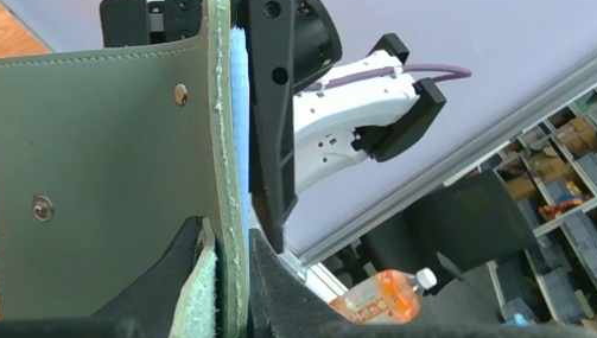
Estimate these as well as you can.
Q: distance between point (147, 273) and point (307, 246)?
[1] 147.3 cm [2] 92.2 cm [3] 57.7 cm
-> 2
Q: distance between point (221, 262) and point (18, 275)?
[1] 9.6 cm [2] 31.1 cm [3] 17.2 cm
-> 1
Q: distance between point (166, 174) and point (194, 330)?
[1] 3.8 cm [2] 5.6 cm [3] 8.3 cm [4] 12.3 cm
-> 3
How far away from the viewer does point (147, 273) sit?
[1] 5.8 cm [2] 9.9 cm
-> 2
